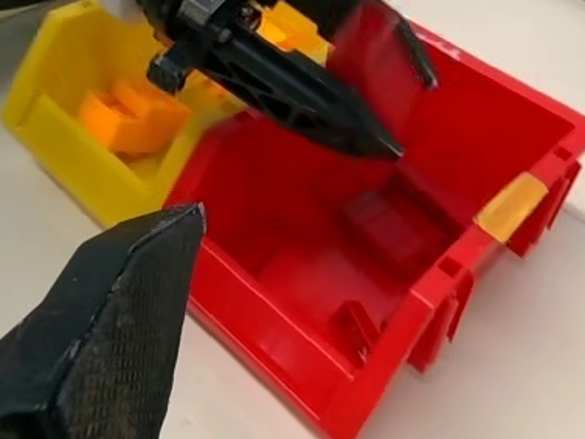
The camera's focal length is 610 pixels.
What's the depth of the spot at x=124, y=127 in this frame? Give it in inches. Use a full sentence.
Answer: The range from the camera to the spot at x=124, y=127 is 12.4 inches.
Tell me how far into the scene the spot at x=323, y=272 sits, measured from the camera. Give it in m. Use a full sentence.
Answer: The distance between the lens and the spot at x=323, y=272 is 0.294 metres.
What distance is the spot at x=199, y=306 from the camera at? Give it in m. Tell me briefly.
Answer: The spot at x=199, y=306 is at a depth of 0.250 metres.
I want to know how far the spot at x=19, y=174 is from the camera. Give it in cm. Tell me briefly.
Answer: The depth of the spot at x=19, y=174 is 33.2 centimetres.
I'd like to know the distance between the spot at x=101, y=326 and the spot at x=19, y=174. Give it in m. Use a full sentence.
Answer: The direct distance between the spot at x=101, y=326 and the spot at x=19, y=174 works out to 0.293 metres.
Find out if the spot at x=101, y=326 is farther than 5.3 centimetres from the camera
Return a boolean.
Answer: True
